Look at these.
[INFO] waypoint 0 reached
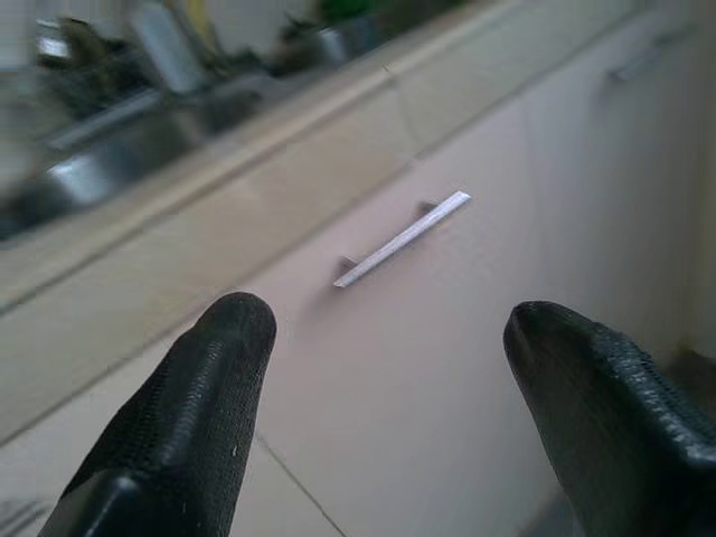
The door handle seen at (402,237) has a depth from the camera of 15.8 in.
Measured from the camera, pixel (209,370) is 2.7 in away.
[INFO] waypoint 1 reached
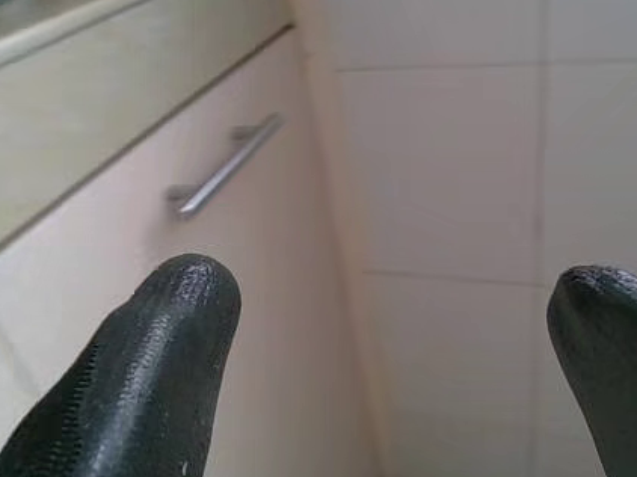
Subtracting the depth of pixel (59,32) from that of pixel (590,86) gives 7.1 in.
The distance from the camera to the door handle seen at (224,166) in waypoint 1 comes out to 17.4 in.
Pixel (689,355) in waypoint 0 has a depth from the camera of 36.8 in.
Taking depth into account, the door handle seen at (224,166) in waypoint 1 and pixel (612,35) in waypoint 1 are 13.0 in apart.
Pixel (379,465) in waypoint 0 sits 20.3 in from the camera.
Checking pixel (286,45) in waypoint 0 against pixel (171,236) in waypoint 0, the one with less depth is pixel (171,236) in waypoint 0.
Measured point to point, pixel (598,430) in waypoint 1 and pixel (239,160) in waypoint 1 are 15.4 in apart.
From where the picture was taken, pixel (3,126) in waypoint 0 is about 26.7 in away.
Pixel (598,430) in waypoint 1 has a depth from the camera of 3.3 in.
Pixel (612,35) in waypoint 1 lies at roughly 19.0 in from the camera.
